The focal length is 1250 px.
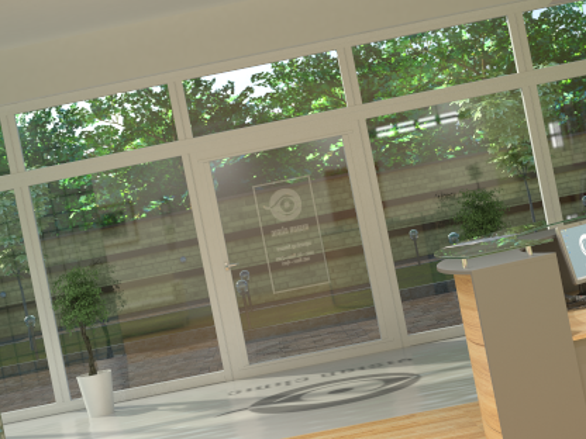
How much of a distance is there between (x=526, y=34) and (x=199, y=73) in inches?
122

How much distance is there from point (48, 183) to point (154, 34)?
1.74 m

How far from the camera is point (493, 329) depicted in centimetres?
531

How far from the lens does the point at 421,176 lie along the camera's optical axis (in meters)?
12.0

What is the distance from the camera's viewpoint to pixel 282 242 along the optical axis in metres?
11.9

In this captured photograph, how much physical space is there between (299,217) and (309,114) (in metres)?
0.98

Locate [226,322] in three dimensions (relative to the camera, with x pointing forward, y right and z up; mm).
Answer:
(11880, -640, -987)

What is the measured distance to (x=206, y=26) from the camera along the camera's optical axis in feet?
38.6

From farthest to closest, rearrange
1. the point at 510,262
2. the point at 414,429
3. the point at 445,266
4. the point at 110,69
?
the point at 110,69 > the point at 414,429 > the point at 445,266 > the point at 510,262

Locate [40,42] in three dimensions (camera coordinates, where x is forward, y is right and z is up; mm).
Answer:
(11720, -2393, 1673)

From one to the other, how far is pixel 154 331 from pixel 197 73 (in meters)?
2.50

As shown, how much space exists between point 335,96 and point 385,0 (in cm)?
100

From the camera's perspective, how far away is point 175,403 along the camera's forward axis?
11026 mm

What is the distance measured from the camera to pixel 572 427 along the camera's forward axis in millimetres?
5387

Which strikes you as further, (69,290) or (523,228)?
(69,290)

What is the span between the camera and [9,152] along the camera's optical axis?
11.8 metres

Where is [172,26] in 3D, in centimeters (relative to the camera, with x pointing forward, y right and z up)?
(1176, -114, 183)

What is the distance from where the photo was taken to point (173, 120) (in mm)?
11885

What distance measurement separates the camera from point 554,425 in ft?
17.6

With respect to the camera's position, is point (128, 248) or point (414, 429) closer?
point (414, 429)

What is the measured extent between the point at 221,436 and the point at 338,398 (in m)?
1.13

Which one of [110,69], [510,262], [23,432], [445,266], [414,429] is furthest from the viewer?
[110,69]

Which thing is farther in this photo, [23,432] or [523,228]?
[23,432]
